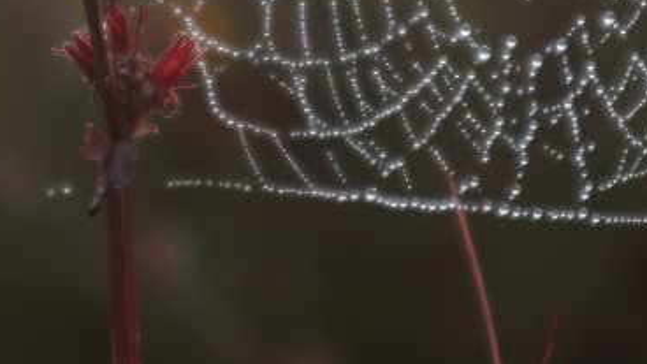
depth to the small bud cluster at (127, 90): 323 millimeters
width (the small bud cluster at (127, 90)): 18 millimeters
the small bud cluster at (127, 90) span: 29 millimeters
